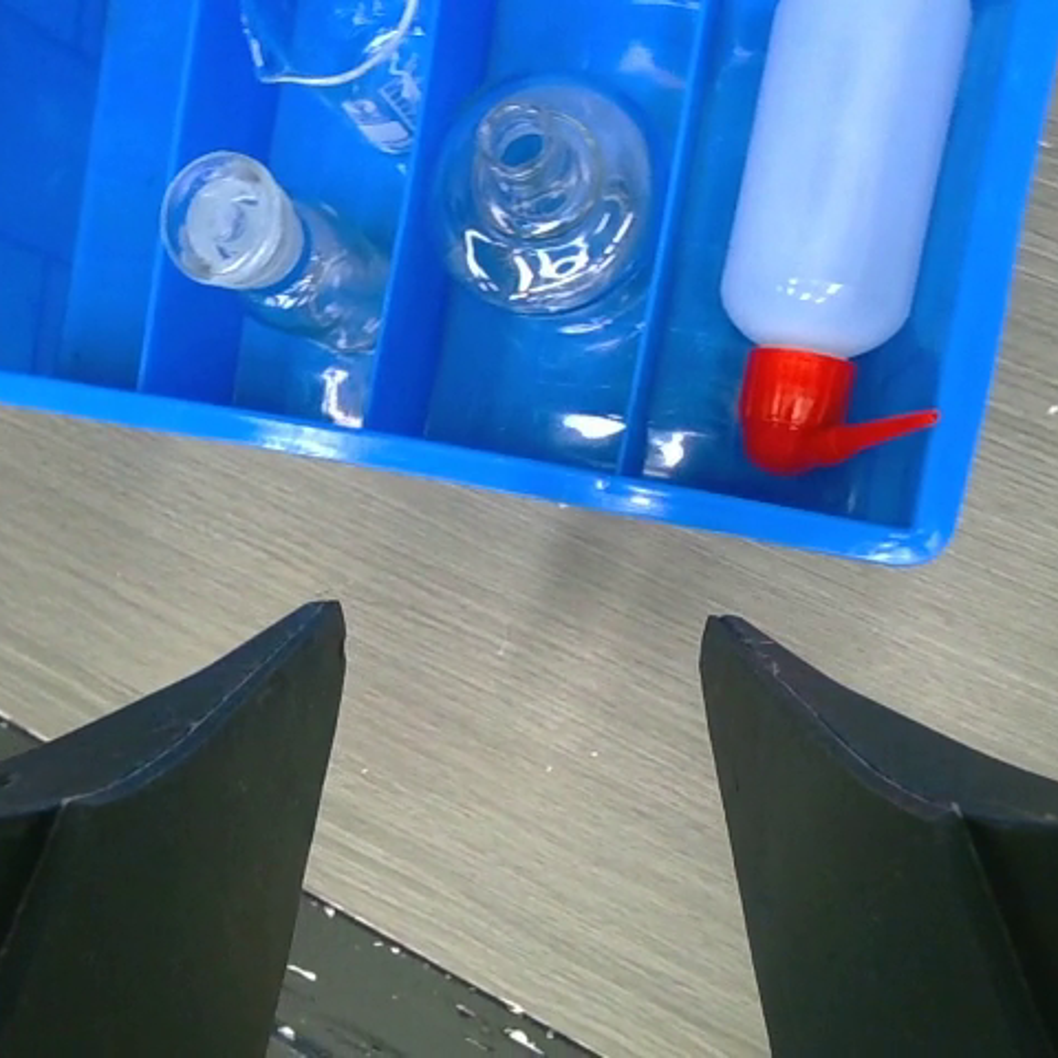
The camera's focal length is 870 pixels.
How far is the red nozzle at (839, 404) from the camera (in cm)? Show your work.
Actual size ≈ 3.4 cm
Opposite edges: (827, 466), (848, 362)
Size in the image = √((848 − 827)² + (466 − 362)²) = 106 px
Distance = focal length × actual size ÷ size in the image = 870 × 3.4 ÷ 106 = 27.9 cm
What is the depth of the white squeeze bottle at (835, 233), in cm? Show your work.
Actual size ≈ 5.5 cm
Opposite edges: (735, 225), (922, 240)
Size in the image = √((922 − 735)² + (240 − 225)²) = 188 px
Distance = focal length × actual size ÷ size in the image = 870 × 5.5 ÷ 188 = 25.5 cm
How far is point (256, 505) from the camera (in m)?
0.350
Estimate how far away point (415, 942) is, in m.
0.345
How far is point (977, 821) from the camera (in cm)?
6.0
